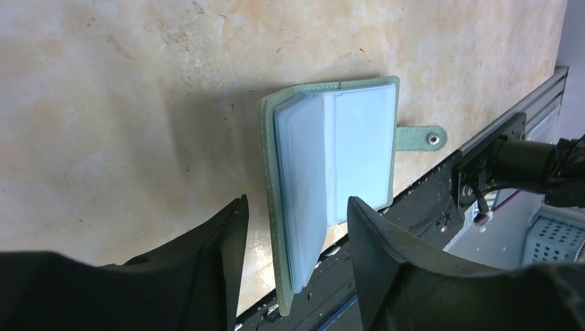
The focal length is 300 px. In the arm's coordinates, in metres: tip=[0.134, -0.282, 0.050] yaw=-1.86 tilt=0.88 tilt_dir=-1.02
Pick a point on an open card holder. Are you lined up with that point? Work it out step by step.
Open card holder: at (352, 138)
Going straight down, the gripper lands at: (296, 203)
Gap right in the picture: about 0.064 m
Gap up in the picture: about 0.023 m
Picture right, in the arm's axes = (cos(yaw), sin(yaw)) = (cos(-1.86), sin(-1.86)) = (-0.285, -0.958)
Picture up, in the arm's axes = (-sin(yaw), cos(yaw)) = (0.958, -0.285)
Move = gap right * picture right + gap up * picture up = 0.064 * (-0.285, -0.958) + 0.023 * (0.958, -0.285) = (0.004, -0.068) m
Target = tip + move = (0.134, -0.282) + (0.004, -0.068) = (0.138, -0.350) m
Length of the move = sqrt(0.004^2 + (-0.068)^2) = 0.068 m
Lined up (within 0.02 m)? 0.068 >= 0.02, so no
